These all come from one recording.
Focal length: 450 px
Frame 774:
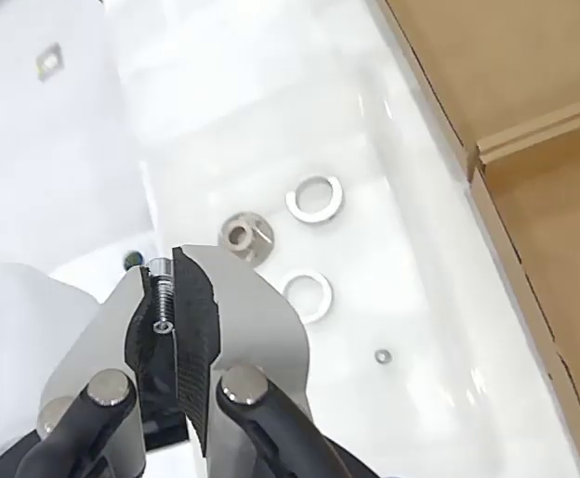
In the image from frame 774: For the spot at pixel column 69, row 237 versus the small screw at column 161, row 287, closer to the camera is the small screw at column 161, row 287.
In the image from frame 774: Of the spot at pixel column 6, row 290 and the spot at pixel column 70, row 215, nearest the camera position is the spot at pixel column 6, row 290.
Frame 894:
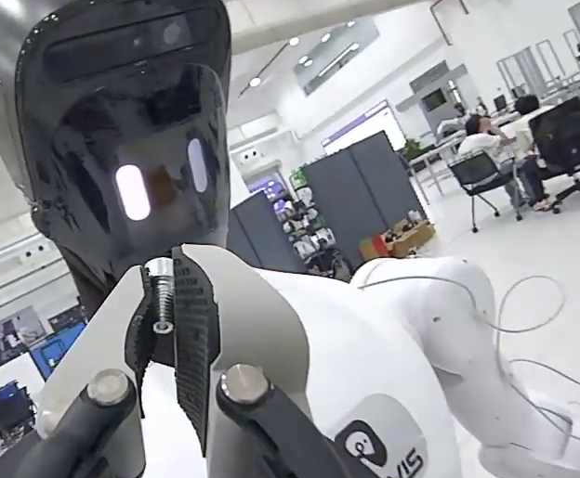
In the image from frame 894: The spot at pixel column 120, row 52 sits 238 millimeters from the camera.
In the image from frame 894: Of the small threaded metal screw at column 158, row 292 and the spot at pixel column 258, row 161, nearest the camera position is the small threaded metal screw at column 158, row 292.
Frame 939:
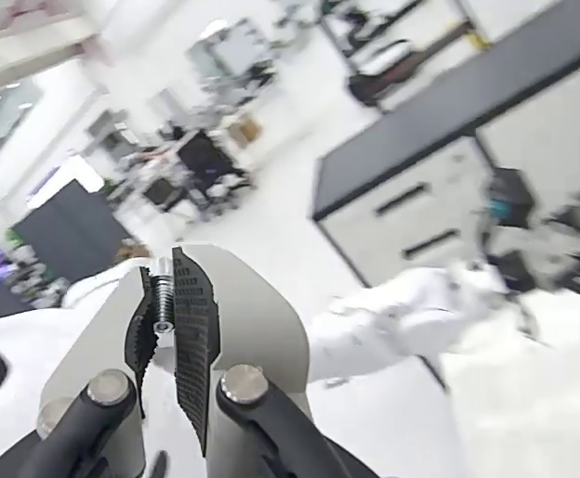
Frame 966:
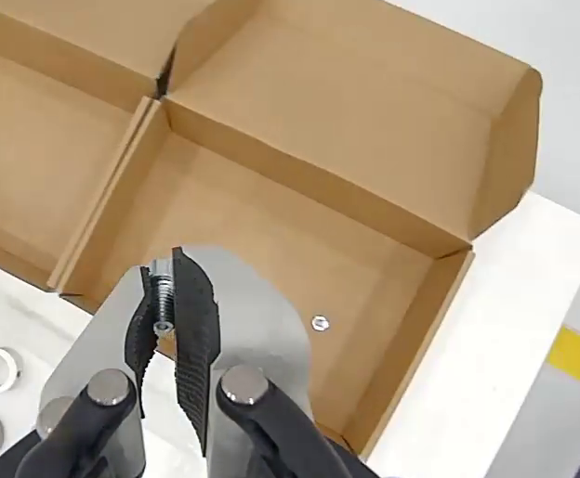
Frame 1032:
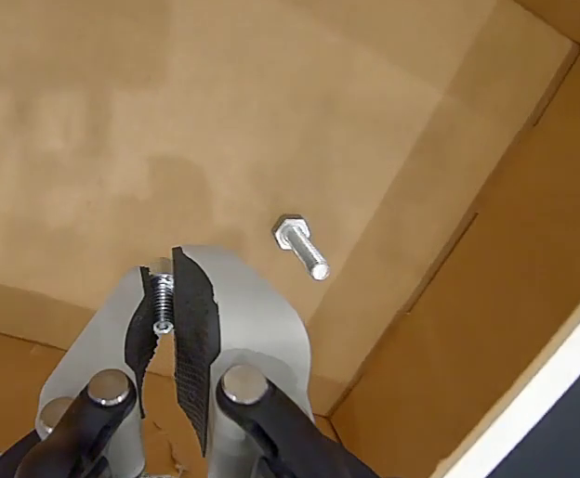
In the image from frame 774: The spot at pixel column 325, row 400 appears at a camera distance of 387 millimeters.
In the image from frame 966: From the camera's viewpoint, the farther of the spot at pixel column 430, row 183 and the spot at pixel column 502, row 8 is the spot at pixel column 502, row 8.
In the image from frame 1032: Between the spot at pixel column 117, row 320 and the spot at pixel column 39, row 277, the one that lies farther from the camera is the spot at pixel column 39, row 277.
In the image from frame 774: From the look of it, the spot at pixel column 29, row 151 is 1569 millimeters from the camera.
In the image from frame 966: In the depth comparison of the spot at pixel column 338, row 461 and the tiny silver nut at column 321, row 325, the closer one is the spot at pixel column 338, row 461.
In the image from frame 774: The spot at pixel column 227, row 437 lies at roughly 82 millimeters from the camera.
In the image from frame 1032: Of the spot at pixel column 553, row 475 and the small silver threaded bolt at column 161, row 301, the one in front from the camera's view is the small silver threaded bolt at column 161, row 301.
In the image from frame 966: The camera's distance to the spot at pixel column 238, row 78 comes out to 456 millimeters.
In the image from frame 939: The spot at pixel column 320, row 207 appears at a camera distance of 1088 millimeters.
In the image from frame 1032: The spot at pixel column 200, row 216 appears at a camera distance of 182 millimeters.
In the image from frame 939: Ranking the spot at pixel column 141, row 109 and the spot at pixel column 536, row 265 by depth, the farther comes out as the spot at pixel column 141, row 109.
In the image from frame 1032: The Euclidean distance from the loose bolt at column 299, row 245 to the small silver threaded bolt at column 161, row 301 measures 69 millimeters.
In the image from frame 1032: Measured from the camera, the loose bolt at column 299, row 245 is 175 millimeters away.
